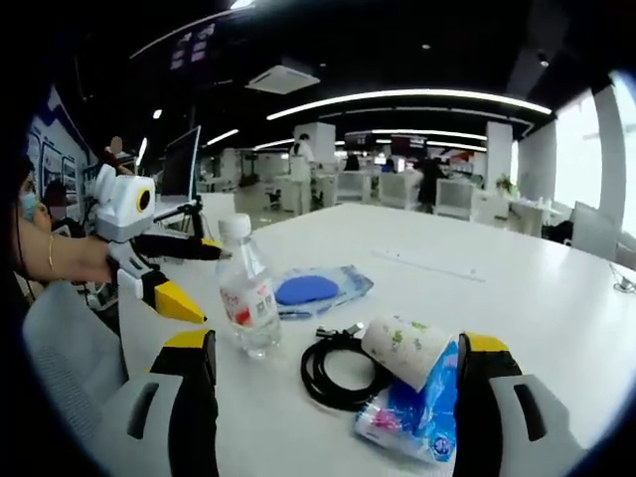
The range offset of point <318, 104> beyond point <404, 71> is 1.7 m.
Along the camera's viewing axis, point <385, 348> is 0.2 m out.
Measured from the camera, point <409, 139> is 3.0 m away.
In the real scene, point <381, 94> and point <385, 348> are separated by 4.6 m, point to point.
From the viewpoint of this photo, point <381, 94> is 3.4 m away.
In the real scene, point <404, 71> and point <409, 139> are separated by 1.3 m, point to point.
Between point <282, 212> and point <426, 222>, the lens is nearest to point <426, 222>.
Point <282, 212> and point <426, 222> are 3.8 m apart.
